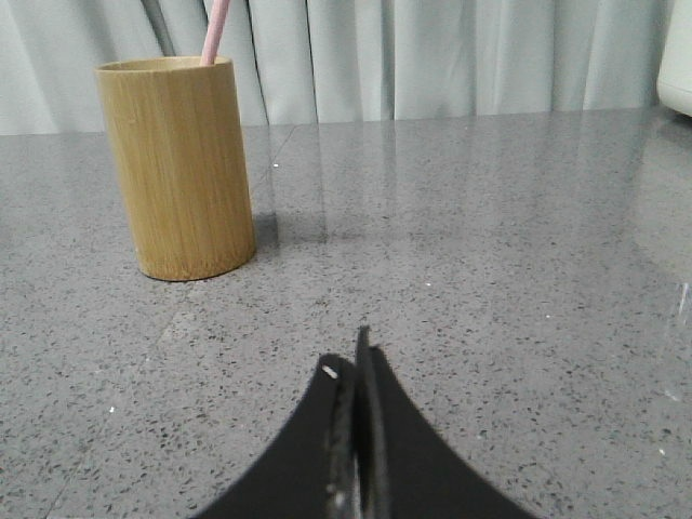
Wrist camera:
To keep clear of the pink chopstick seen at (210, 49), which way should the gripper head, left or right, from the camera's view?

right

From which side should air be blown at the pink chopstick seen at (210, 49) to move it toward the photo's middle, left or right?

left

